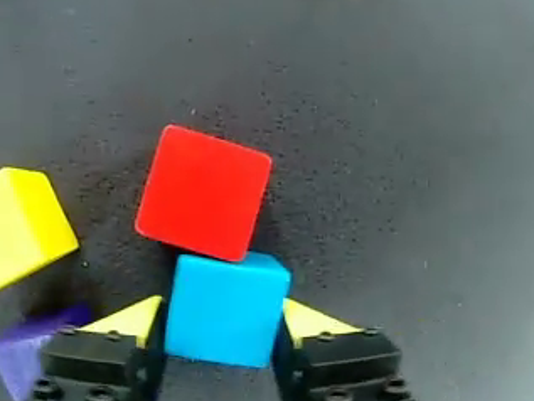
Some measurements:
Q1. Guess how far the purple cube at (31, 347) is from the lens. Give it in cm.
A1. 8 cm

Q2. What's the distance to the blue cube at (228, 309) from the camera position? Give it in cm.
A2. 9 cm

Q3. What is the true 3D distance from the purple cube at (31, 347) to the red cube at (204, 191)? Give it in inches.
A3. 3 in

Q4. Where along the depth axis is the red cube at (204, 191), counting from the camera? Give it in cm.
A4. 9 cm

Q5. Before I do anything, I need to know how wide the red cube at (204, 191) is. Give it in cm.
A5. 3 cm

